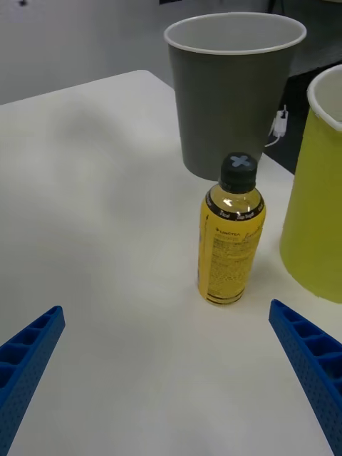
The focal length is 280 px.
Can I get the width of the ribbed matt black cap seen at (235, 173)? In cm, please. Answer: 2.9
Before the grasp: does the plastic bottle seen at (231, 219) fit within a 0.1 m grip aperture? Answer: yes
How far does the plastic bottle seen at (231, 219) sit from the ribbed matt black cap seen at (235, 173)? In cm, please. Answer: 4.2
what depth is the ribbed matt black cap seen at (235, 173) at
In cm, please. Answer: 22.7
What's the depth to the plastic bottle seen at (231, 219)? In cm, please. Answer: 24.9
